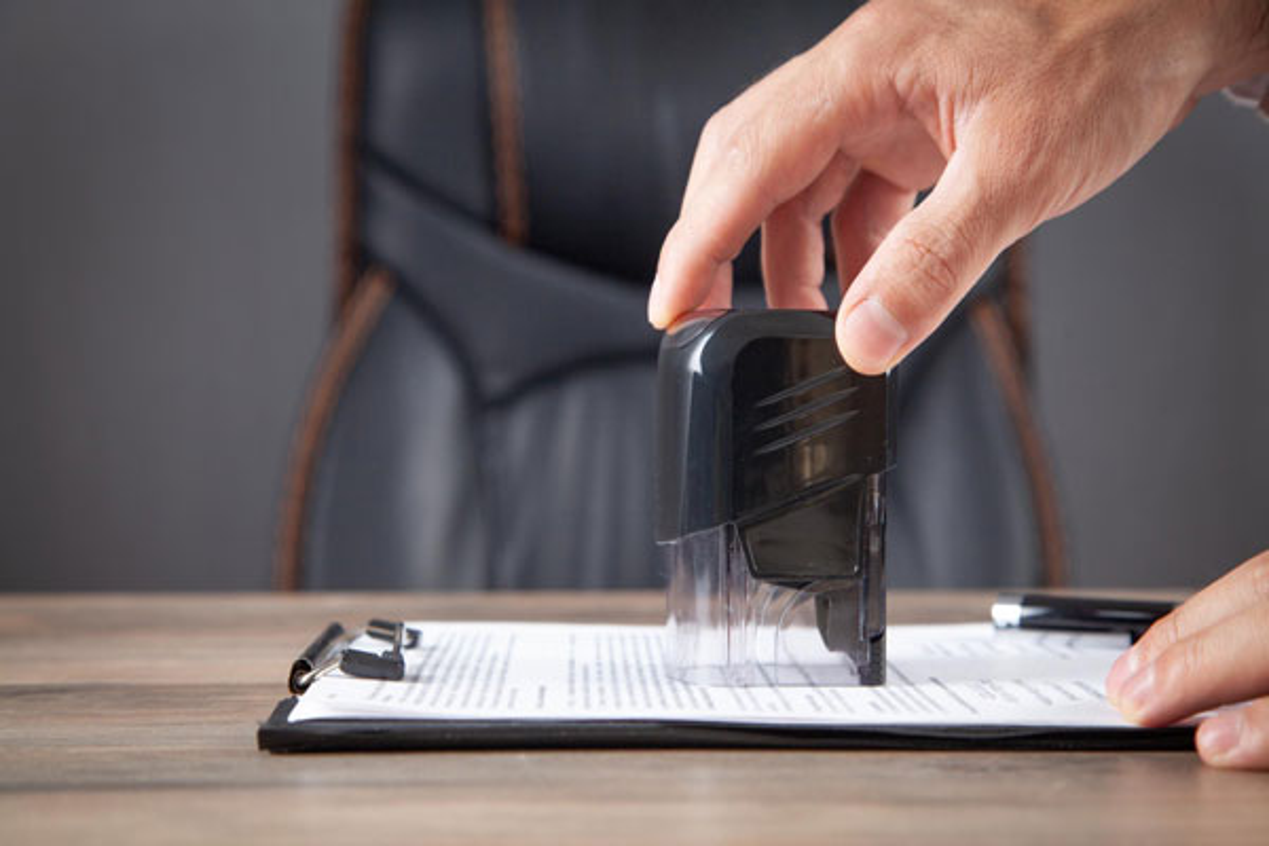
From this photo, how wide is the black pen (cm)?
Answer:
1.0 cm
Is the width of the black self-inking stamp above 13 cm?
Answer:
no
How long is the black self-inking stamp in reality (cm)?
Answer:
9.0 cm
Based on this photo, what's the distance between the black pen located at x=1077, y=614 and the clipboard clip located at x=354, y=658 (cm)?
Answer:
21.3 cm
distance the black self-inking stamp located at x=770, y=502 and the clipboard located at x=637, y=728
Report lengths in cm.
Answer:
7.3 cm
